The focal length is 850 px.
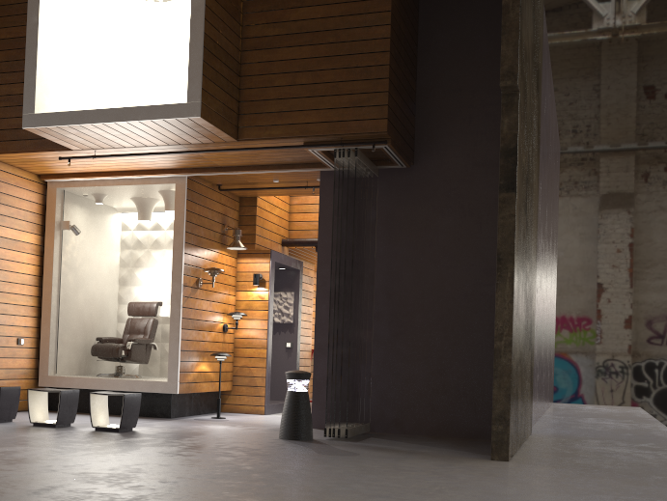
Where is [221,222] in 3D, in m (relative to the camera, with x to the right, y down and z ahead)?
(-1.52, -0.38, 11.61)

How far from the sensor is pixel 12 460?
19.6 ft

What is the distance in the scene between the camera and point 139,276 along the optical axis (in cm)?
1245

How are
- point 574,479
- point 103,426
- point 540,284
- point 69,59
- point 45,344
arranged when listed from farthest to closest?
1. point 540,284
2. point 45,344
3. point 69,59
4. point 103,426
5. point 574,479

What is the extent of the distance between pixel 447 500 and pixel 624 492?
1432 mm

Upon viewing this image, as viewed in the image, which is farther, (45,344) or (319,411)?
(45,344)

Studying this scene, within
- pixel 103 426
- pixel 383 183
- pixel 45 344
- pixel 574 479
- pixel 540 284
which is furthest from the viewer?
pixel 540 284

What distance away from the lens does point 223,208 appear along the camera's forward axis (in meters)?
11.7

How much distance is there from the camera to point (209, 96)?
8410 millimetres

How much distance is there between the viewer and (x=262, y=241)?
40.5 ft

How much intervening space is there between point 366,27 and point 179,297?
3.90 m

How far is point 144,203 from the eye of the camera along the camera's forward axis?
1164cm

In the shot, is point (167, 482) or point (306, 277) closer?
point (167, 482)

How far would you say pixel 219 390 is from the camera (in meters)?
10.8

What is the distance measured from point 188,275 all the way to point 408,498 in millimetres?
6093

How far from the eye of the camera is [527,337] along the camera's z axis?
9.35 m

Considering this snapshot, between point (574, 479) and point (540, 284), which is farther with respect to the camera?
point (540, 284)

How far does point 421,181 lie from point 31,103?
430 cm

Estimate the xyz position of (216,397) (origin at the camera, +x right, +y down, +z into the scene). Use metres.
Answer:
(-1.63, 2.05, 11.79)

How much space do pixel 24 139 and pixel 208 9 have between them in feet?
9.62

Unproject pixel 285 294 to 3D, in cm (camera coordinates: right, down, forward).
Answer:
(-75, 69, 1320)

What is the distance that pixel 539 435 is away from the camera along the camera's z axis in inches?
400

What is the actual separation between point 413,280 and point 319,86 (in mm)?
2432
